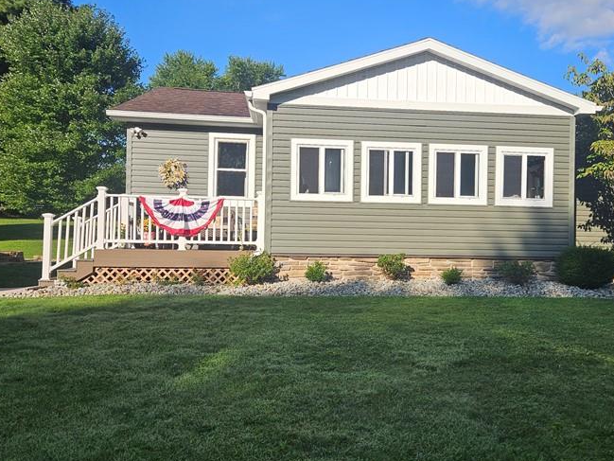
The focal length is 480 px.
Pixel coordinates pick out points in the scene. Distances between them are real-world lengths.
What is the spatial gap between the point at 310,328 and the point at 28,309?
450 cm

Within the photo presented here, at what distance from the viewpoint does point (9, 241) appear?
787 inches

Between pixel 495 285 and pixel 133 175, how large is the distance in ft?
30.0

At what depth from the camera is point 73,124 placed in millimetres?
21689

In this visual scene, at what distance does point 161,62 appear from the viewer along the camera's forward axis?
49260 millimetres

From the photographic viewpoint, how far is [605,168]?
1069 cm

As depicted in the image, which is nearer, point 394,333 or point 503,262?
point 394,333

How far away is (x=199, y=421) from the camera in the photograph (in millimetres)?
3424

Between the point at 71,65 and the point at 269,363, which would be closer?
the point at 269,363

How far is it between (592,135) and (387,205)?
21.0 feet

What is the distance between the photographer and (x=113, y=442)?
125 inches

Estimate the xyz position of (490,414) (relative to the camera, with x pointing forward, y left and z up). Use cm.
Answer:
(336, -132, -132)

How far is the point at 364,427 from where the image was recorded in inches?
127

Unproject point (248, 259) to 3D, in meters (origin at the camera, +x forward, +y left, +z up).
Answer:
(10.20, 1.15, -0.59)

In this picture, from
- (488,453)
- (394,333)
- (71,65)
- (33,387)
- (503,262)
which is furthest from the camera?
(71,65)

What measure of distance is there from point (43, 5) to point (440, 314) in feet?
81.6

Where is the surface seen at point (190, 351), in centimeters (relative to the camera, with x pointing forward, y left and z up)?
(528, 118, -125)

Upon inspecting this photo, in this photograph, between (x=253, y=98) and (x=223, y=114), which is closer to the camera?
(x=253, y=98)

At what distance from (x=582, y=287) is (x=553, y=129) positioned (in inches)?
146

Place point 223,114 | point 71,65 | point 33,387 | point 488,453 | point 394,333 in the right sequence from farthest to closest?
point 71,65 → point 223,114 → point 394,333 → point 33,387 → point 488,453

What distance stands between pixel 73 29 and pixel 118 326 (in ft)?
67.1

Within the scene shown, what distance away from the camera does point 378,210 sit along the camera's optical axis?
10.8 metres

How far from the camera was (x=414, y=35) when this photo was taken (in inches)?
417
